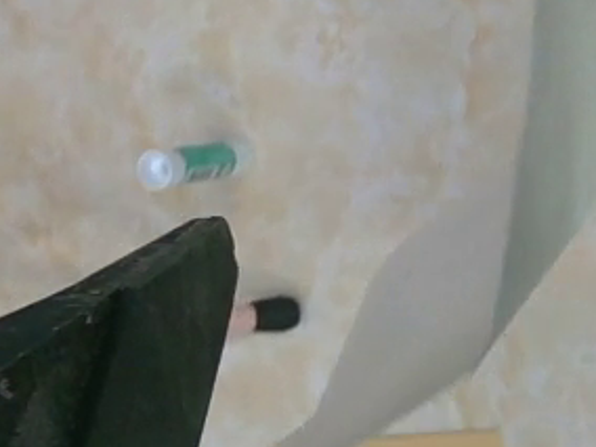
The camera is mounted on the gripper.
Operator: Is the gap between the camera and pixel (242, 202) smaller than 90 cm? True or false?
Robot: true
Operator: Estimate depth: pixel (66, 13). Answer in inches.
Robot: About 22.6 in from the camera.
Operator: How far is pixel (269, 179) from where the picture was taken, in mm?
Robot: The camera is 526 mm from pixel (269, 179).
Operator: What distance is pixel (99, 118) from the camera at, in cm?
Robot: I'd say 57.2 cm.
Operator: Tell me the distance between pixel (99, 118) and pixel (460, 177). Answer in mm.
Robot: Straight line: 227 mm.
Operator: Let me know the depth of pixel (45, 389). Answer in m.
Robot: It's about 0.098 m away.
